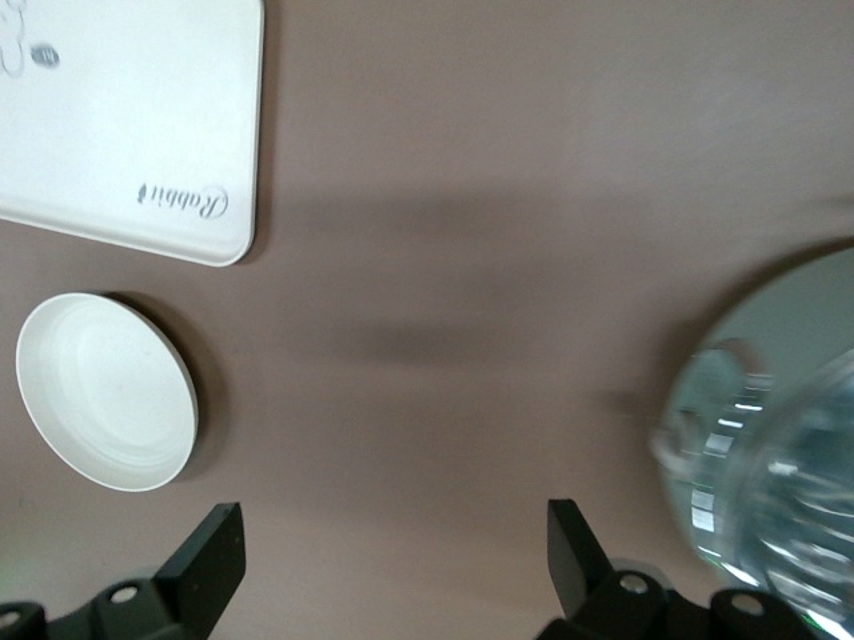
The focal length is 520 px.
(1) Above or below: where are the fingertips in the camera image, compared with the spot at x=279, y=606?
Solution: above
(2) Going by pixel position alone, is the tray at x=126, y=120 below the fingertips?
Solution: no
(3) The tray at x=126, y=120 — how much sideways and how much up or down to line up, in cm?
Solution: left 23.0, then up 19.1
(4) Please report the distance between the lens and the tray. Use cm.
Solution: 40.9
